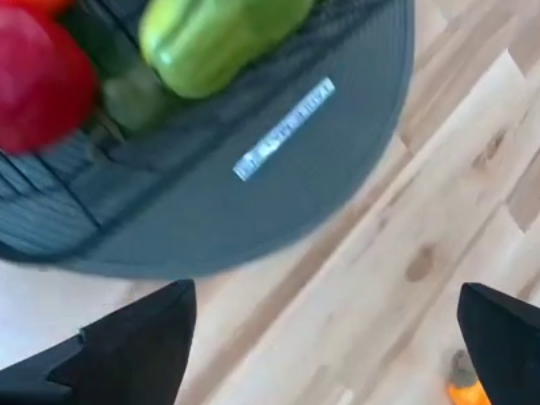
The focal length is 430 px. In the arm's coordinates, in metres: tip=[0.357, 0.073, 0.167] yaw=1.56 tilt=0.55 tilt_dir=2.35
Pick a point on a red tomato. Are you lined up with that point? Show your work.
Red tomato: at (2, 71)
Spot straight below the gripper: (202, 265)
Error right in the picture ≈ -0.097 m
Error up in the picture ≈ 0.088 m
Picture right, in the arm's axes = (cos(yaw), sin(yaw)) = (cos(1.56), sin(1.56)) = (0.011, 1.000)
Picture up, in the arm's axes = (-sin(yaw), cos(yaw)) = (-1.000, 0.011)
Move = error right · picture right + error up · picture up = -0.097 · (0.011, 1.000) + 0.088 · (-1.000, 0.011) = (-0.089, -0.096) m
Goal = tip + move = (0.357, 0.073) + (-0.089, -0.096) = (0.268, -0.023) m
Distance to move = √((-0.089)² + (-0.096)²) = 0.131 m
Lined up (within 0.02 m)? 0.131 ≥ 0.02, so no
